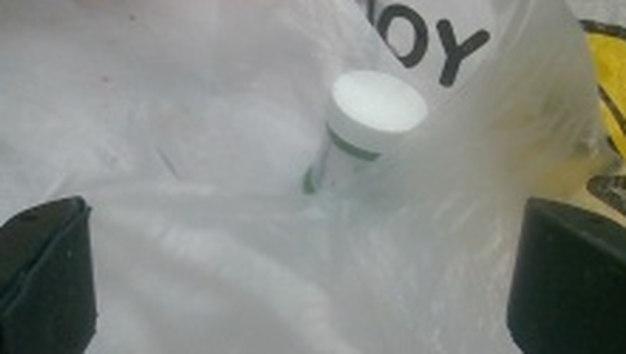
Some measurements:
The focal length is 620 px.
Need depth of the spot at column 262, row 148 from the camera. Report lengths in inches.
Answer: It's roughly 11.9 inches from the lens.
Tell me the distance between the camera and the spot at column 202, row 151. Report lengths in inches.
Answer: It's roughly 11.5 inches from the lens.
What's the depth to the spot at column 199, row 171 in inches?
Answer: 11.1 inches, roughly.
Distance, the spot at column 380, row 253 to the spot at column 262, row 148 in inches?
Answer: approx 3.1 inches
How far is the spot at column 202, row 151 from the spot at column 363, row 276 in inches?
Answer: Around 3.8 inches, point to point.
